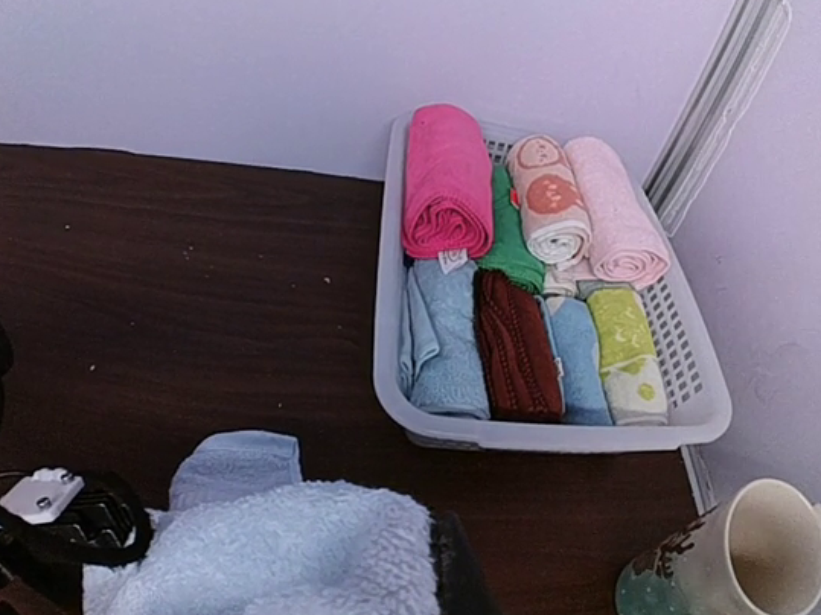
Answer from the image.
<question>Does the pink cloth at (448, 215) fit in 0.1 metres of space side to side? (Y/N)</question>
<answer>Y</answer>
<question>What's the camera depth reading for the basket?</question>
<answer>0.341 metres</answer>
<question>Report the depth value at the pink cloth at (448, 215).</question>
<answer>0.399 metres</answer>
